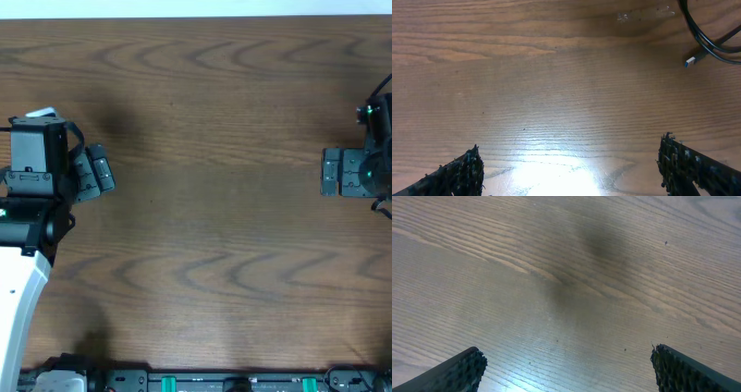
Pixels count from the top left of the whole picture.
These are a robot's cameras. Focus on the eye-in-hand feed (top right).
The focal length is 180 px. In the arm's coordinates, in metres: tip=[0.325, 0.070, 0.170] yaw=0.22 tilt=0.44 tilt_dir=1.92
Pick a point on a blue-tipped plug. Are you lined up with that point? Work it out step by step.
Blue-tipped plug: at (689, 62)
Where the gripper would land: (571, 120)
Gap right in the picture ≈ 0.168 m
Gap up in the picture ≈ 0.087 m
Picture right, in the arm's axes = (cos(yaw), sin(yaw)) = (cos(0.22), sin(0.22)) = (0.976, 0.218)
Picture up, in the arm's axes = (-sin(yaw), cos(yaw)) = (-0.218, 0.976)
Move = gap right × picture right + gap up × picture up = 0.168 × (0.976, 0.218) + 0.087 × (-0.218, 0.976) = (0.145, 0.122) m
New position = tip + move = (0.325, 0.070) + (0.145, 0.122) = (0.470, 0.192) m
Length of the move = √(0.145² + 0.122²) = 0.189 m
Lined up (within 0.02 m)? 0.189 ≥ 0.02, so no
